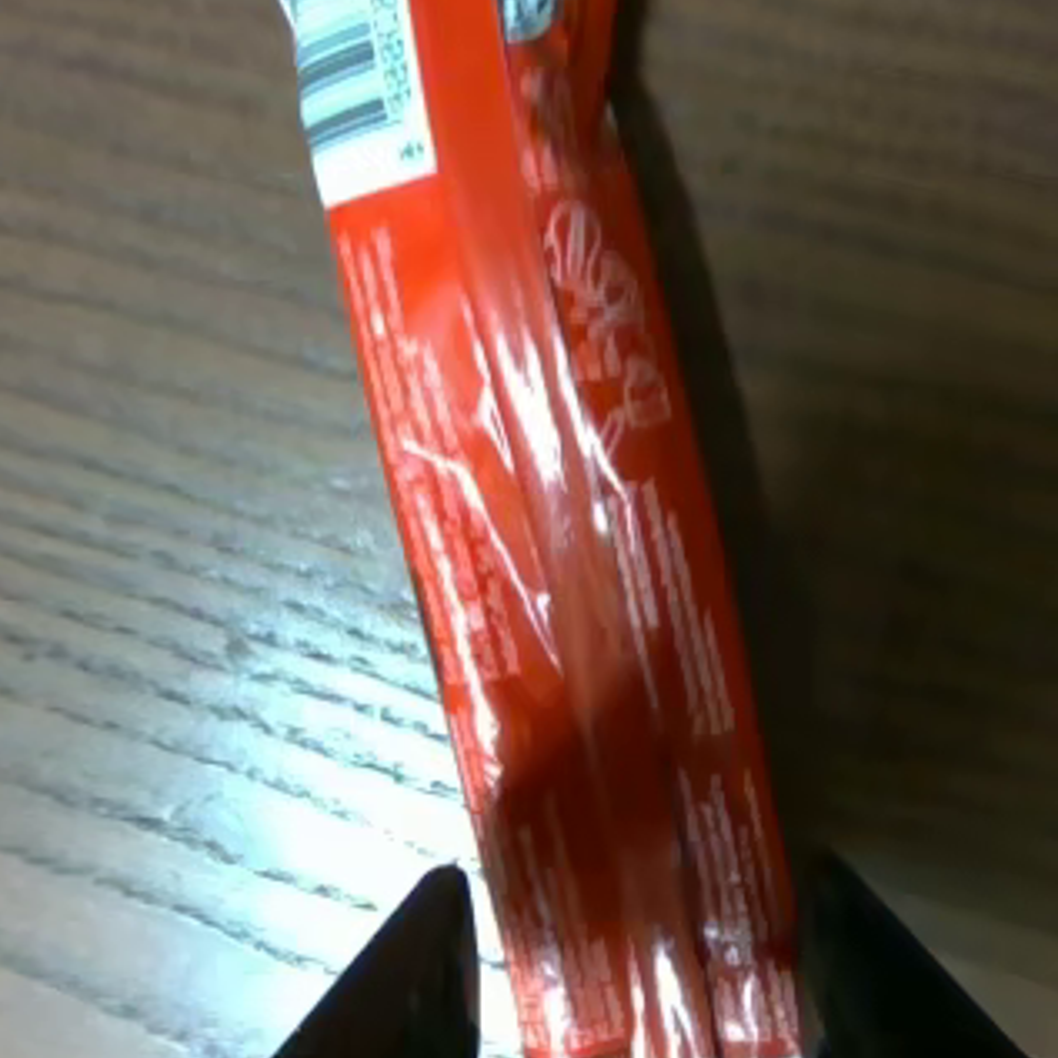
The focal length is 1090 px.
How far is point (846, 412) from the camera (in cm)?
9.8
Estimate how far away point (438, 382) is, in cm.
9.0
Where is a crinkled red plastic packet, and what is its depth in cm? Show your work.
Pixel: (545, 478)
Endpoints: (404, 541), (706, 485)
Size in the image = sqrt((706 - 404)^2 + (541 - 485)^2) = 307 px
Actual size: about 2.6 cm
Distance from the camera = focal length * actual size / size in the image = 1090 * 2.6 / 307 = 9.2 cm
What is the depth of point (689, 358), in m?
0.099
